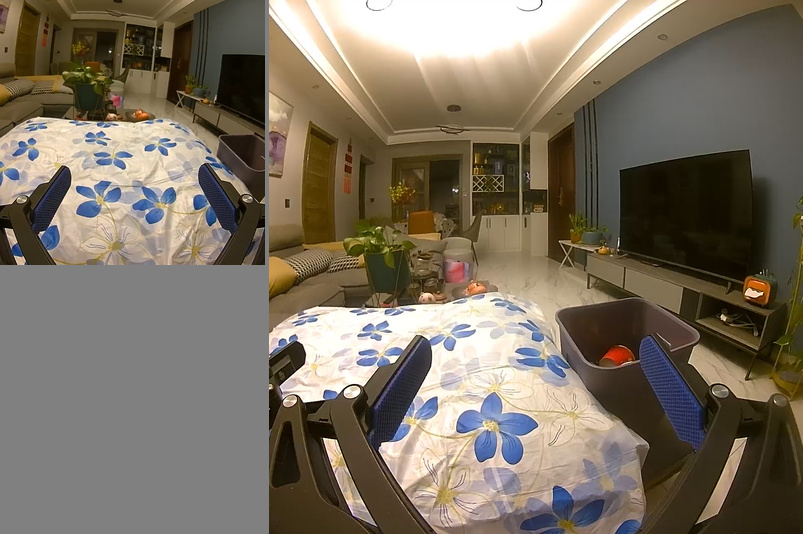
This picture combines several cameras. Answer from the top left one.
**Question:** How far off is the fruit bowl at (140, 115) from whoever took this picture? Answer in m. Tell me briefly.
**Answer:** About 1.12m.

**Question:** How far are pixel (129, 49) and the potted plant at (87, 88) from each other? Answer in m. Tell me briefly.
**Answer:** About 4.65m.

**Question:** From this vantage point, how far off is the potted plant at (87, 88)? Answer in m. Tell me briefly.
**Answer:** 0.78m, roughly.

**Question:** Find the distance between pixel (141, 69) and the camera. Answer in m. Tell me briefly.
**Answer:** Around 4.99m.

